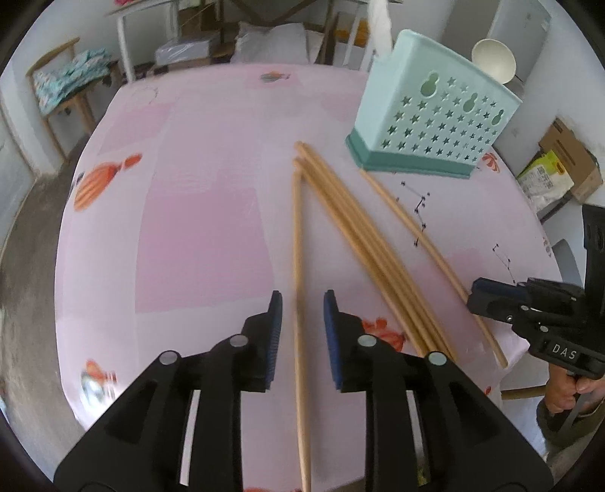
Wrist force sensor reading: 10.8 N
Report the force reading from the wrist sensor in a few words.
10.8 N
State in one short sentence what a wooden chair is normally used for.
A wooden chair is normally used for sitting on.
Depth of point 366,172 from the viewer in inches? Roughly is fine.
9 inches.
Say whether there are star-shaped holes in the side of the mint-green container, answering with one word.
Yes
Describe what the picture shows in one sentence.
A black two-fingered gripper is over a pale pink patterned table holding several thin wooden sticks and a mint-green perforated container, with another gripper held by a hand at the right.
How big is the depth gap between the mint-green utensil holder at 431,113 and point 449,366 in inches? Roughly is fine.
4 inches.
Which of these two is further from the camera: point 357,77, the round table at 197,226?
Point 357,77.
